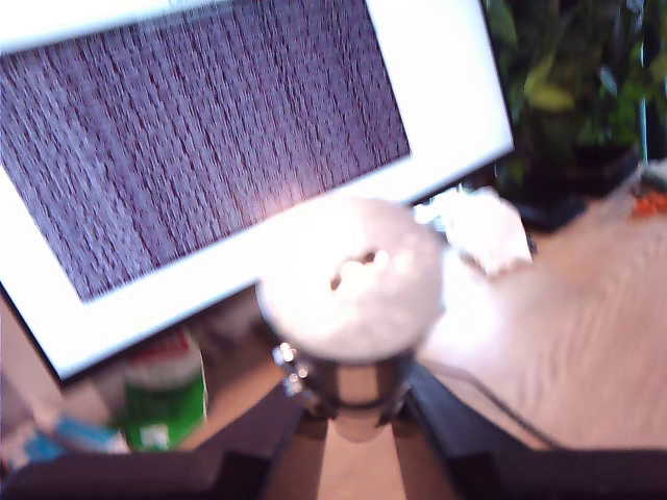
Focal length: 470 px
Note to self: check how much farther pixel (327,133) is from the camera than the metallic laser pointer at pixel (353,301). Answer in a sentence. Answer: Pixel (327,133) sits 39.1 cm further back.
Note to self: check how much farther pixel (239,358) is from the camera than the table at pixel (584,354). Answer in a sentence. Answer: Pixel (239,358) sits 13.5 cm further back.
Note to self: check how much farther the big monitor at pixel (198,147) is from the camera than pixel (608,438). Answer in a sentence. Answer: The big monitor at pixel (198,147) sits 6.4 cm further back.
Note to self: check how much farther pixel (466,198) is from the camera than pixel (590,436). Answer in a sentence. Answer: Pixel (466,198) sits 27.5 cm further back.
